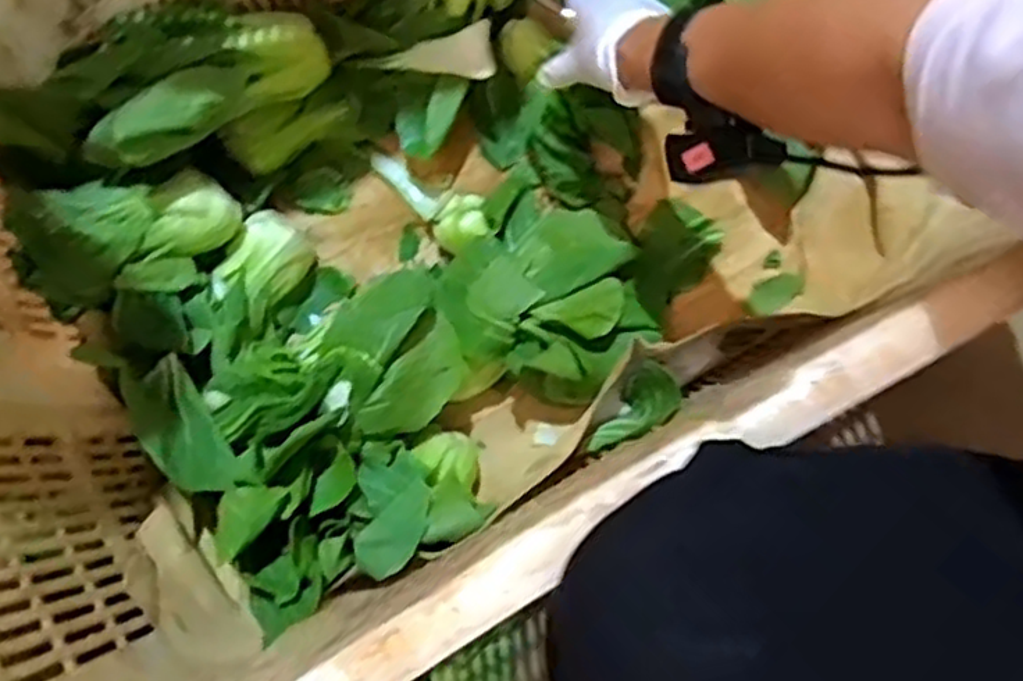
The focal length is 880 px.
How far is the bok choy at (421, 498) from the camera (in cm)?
58.3
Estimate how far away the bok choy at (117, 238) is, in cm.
61.6
